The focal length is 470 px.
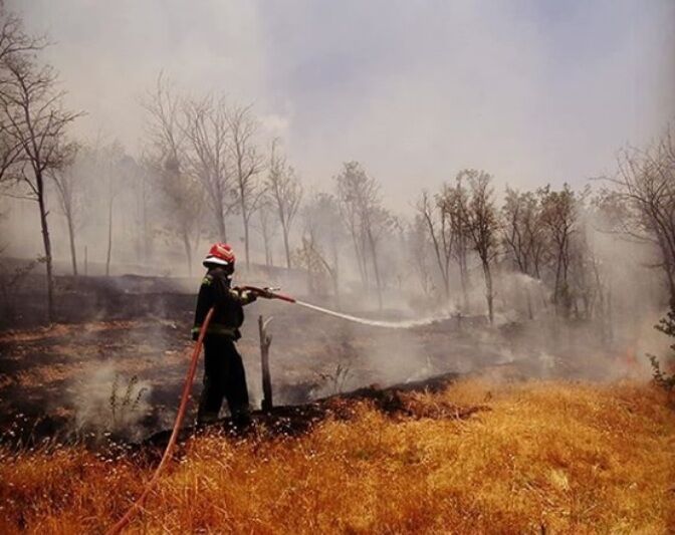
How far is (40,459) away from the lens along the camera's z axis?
4.36 metres

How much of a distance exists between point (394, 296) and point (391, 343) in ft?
89.3

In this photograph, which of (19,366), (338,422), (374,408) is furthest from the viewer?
(19,366)

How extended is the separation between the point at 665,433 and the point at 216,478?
672 centimetres

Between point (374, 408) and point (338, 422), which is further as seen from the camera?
point (374, 408)

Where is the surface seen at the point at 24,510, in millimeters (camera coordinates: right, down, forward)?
(-2375, 1845, 3580)

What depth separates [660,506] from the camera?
4172 mm

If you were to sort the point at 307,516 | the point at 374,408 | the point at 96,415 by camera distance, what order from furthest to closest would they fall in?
the point at 96,415
the point at 374,408
the point at 307,516

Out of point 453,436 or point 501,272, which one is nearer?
point 453,436

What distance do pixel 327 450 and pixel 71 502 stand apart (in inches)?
92.1

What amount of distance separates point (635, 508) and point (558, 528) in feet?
3.33

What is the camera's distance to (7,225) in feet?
107

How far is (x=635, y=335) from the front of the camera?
2756 cm

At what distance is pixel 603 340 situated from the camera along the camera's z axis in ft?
86.2

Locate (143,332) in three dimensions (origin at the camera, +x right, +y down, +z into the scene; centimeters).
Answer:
(-759, 255, 1841)

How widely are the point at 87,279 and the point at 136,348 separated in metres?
14.3

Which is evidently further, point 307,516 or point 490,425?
point 490,425

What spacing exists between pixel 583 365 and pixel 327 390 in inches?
372

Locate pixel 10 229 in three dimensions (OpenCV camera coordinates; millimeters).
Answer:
(-25216, -2944, 36375)

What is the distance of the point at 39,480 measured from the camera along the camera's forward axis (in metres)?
4.02

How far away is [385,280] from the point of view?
58.9 metres

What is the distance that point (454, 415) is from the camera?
7125 mm

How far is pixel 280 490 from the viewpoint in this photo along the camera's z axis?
3902 millimetres
